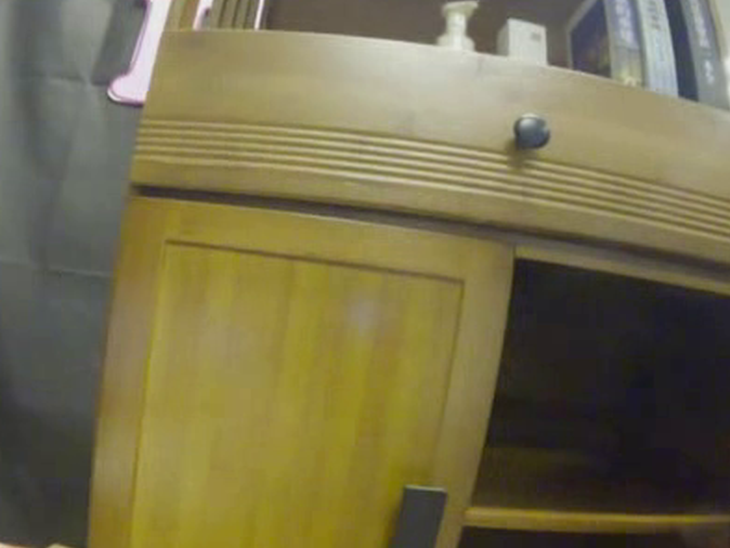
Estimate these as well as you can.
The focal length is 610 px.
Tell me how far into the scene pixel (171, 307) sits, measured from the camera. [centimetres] 33
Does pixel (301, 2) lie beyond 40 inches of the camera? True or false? false
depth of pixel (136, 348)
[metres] 0.33
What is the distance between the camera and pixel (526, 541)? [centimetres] 65
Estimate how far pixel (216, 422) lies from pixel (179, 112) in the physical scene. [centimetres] 22
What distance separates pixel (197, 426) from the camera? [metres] 0.33
